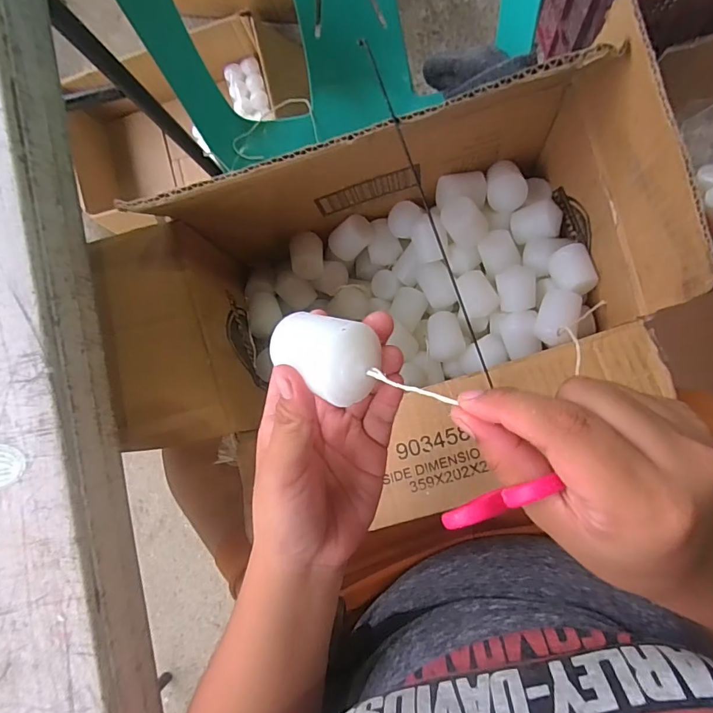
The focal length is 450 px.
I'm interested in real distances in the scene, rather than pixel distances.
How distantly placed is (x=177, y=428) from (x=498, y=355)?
0.31 meters

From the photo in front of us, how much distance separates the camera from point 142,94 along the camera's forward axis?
2.157 feet

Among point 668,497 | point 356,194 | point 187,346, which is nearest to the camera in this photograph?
point 668,497

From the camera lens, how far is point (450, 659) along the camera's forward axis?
0.26 metres

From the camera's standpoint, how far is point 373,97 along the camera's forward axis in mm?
622

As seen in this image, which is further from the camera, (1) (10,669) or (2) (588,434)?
(1) (10,669)

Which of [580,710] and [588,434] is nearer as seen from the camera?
[588,434]

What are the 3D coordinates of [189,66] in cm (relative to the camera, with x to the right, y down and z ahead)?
(-18.0, -31.2, 53.2)

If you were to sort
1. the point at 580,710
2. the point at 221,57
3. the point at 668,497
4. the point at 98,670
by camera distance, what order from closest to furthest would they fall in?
the point at 668,497 → the point at 580,710 → the point at 98,670 → the point at 221,57

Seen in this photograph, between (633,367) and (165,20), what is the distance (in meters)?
0.55

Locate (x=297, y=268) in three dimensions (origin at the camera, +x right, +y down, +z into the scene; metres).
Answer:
(-0.062, -0.093, 0.504)

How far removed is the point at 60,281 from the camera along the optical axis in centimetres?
30.5

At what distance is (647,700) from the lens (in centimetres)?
18.9

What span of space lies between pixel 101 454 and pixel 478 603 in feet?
0.91

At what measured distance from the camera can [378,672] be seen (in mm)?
301

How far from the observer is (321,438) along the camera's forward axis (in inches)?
9.82

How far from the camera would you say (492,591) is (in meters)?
0.32

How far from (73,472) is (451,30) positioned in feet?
3.67

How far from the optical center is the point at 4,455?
283 mm

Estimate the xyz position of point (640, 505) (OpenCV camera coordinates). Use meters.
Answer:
(0.089, 0.047, 0.133)

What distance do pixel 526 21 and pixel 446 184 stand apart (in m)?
0.18

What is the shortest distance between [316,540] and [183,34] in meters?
0.54

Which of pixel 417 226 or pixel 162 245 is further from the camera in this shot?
pixel 417 226
